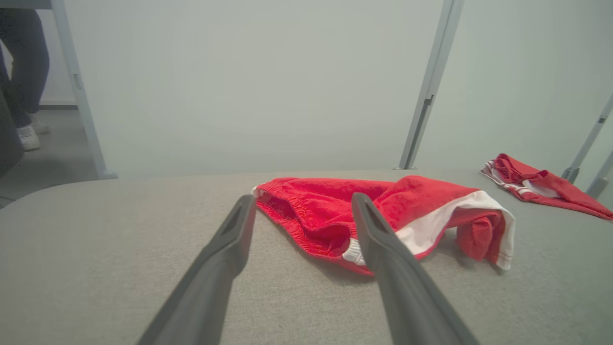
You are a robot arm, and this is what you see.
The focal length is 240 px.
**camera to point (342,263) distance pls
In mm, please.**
229 millimetres.

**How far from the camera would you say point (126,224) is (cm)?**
29.1 centimetres.

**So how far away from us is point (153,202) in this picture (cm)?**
34.0 centimetres.

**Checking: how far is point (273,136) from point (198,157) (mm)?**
230 millimetres.

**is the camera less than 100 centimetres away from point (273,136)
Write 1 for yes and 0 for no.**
1

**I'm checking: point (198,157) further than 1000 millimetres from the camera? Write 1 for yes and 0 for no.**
0

